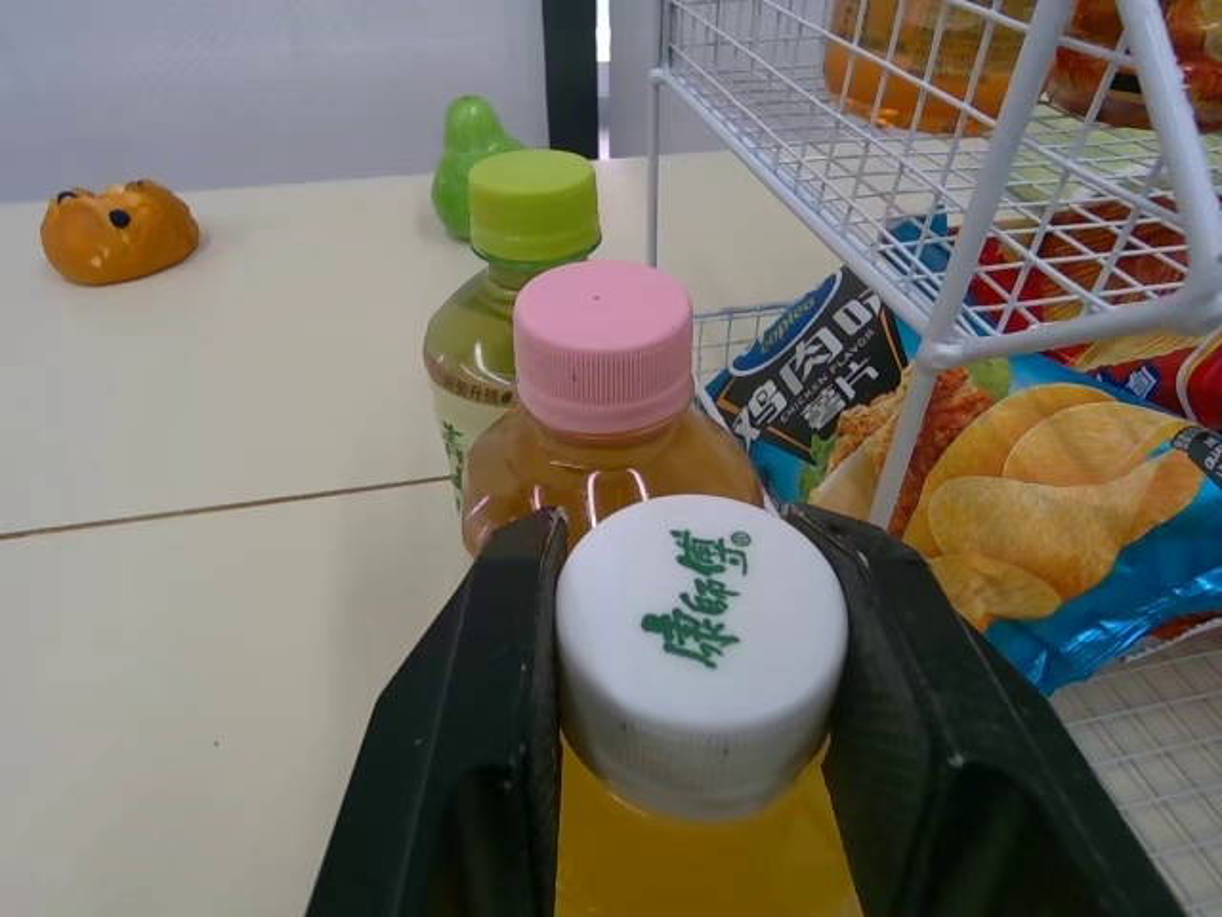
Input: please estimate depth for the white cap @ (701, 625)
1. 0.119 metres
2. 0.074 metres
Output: 2
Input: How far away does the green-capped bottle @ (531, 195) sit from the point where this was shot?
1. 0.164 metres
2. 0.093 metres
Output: 1
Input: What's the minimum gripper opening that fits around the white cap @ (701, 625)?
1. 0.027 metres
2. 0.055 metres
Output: 1
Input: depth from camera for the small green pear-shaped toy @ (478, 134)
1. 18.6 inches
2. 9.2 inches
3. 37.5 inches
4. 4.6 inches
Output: 1
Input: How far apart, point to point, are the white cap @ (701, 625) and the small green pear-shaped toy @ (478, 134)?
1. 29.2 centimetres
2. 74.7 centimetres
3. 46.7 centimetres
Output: 3
